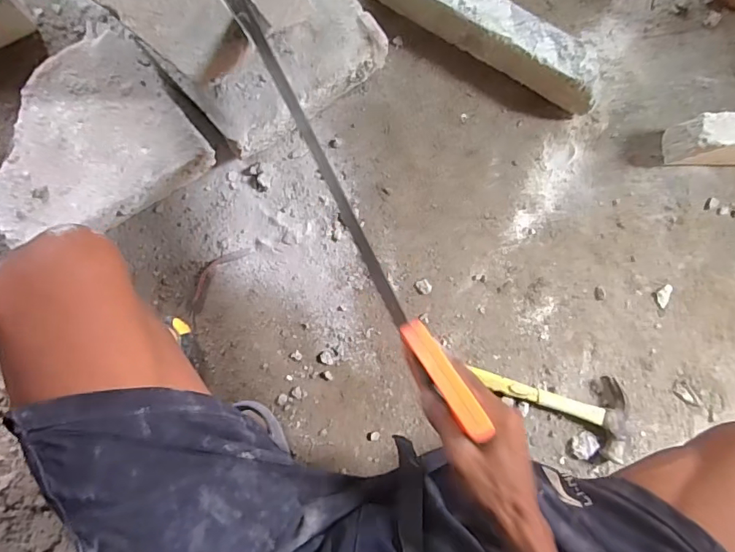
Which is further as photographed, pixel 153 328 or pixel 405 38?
pixel 405 38

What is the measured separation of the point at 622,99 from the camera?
0.714 metres

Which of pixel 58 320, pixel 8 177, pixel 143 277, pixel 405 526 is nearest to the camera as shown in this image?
pixel 58 320

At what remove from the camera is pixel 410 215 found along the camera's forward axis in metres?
0.682

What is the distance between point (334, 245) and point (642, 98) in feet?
1.756

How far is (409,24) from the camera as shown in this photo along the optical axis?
69.2cm

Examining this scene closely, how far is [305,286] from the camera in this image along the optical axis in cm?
67.0

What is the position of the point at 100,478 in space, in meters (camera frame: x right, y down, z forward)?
(-0.187, 0.141, 0.335)

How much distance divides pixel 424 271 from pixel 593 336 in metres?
0.283

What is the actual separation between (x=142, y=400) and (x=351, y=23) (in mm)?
509

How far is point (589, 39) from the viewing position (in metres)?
0.629

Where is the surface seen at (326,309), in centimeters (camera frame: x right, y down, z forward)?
(-6.0, 4.7, 67.2)

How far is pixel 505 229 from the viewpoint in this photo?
702 millimetres

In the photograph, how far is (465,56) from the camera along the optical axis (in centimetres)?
69.8

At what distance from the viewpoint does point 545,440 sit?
70.6cm

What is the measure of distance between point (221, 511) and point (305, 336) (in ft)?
1.009

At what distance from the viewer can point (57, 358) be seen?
32.3 centimetres

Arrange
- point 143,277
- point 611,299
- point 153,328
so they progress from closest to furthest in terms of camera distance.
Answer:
point 153,328, point 143,277, point 611,299

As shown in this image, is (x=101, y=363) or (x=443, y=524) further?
(x=443, y=524)

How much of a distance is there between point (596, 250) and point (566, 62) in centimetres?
28.1

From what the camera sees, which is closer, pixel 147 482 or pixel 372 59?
pixel 147 482

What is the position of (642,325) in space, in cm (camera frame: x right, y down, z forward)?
(42.5, 7.6, 72.6)

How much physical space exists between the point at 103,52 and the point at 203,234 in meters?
0.257
